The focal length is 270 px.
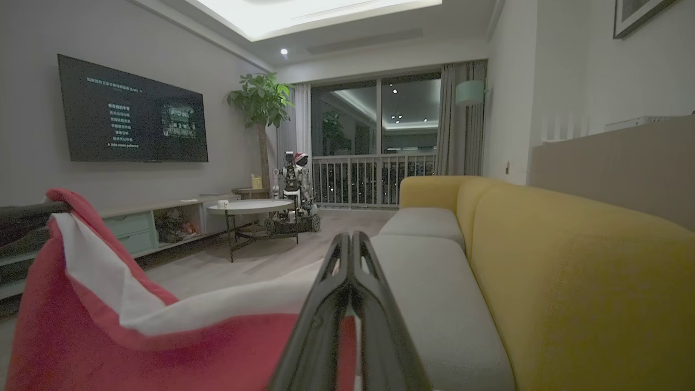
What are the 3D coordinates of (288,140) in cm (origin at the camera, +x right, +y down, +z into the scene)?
(-93.3, -121.1, 420.2)

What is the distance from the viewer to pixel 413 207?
288.7 cm

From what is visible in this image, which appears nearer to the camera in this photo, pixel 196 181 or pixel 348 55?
pixel 196 181

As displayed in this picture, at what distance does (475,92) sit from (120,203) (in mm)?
3616

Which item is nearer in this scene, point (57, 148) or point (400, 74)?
point (57, 148)

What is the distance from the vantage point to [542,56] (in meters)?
1.502

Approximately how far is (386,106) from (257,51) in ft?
6.419

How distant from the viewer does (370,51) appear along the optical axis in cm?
359.1

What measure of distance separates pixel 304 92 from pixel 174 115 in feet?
6.974

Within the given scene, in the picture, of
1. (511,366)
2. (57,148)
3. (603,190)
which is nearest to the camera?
(511,366)

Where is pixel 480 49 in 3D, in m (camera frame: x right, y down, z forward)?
(1.594, -2.032, 3.173)

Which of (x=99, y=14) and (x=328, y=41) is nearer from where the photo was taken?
(x=99, y=14)

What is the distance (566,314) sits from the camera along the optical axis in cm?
49.4

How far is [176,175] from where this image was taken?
2.688m

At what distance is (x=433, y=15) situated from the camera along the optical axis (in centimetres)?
280.0

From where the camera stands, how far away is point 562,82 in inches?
58.29

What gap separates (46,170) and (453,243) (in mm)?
2753

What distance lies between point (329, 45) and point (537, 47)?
2706mm

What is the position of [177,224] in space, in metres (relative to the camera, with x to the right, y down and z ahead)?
(-1.637, 0.068, 2.555)

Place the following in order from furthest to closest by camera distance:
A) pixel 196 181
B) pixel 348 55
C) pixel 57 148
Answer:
pixel 348 55, pixel 196 181, pixel 57 148

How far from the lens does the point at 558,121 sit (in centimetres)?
148.7

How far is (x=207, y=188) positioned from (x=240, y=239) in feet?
2.294

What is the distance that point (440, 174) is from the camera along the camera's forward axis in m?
3.671
